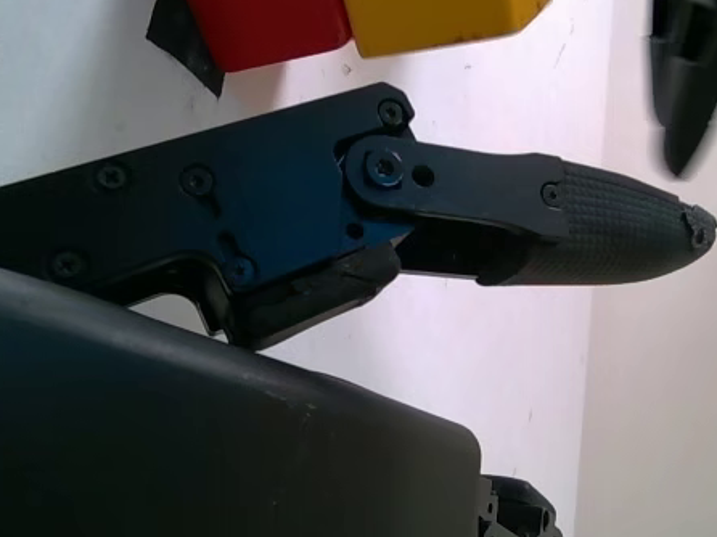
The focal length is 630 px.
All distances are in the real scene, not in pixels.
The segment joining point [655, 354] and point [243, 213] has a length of 557 millimeters.
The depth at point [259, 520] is 67 millimeters.
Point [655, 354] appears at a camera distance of 554 millimeters.
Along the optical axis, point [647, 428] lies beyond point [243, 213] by 452 millimeters.
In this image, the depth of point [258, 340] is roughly 86 millimeters.
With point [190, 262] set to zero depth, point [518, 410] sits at 325 millimeters.
